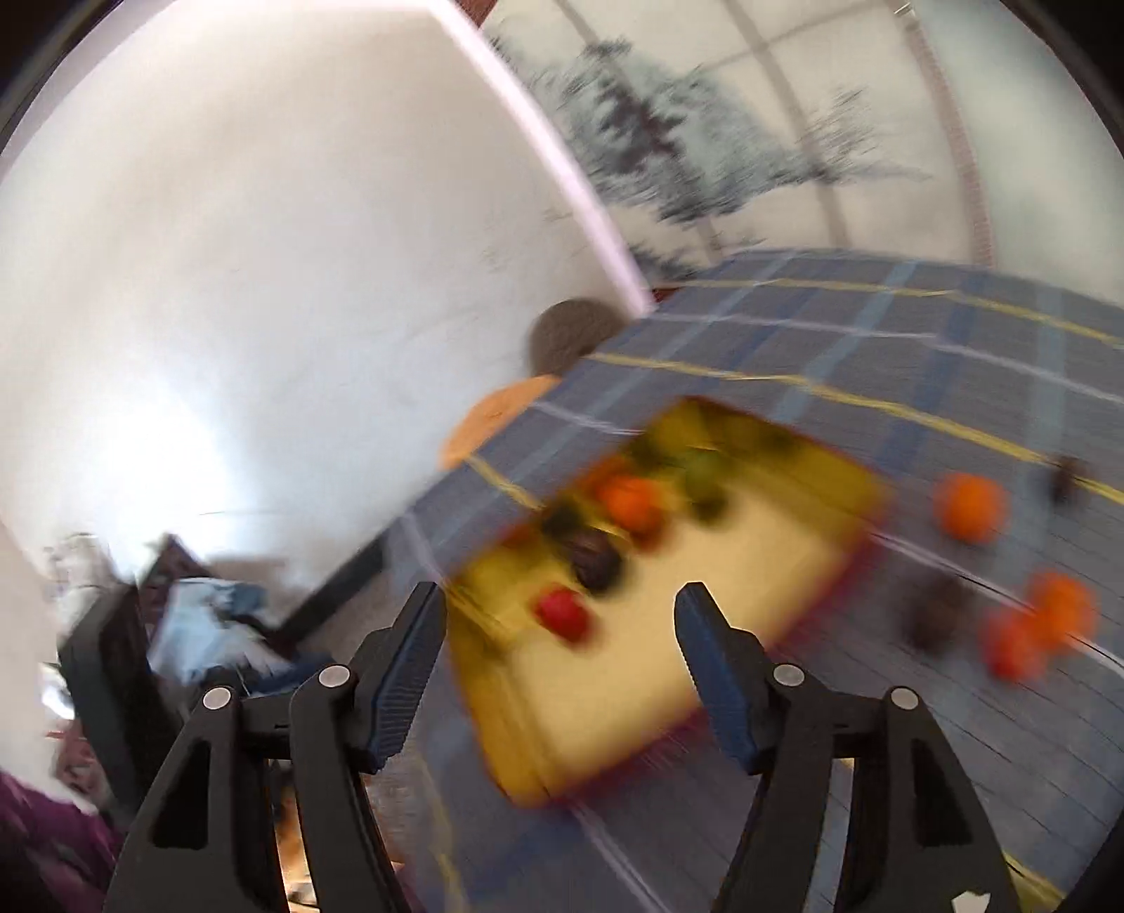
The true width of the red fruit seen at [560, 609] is 2.7 centimeters.
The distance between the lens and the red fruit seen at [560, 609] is 25.6 centimeters.
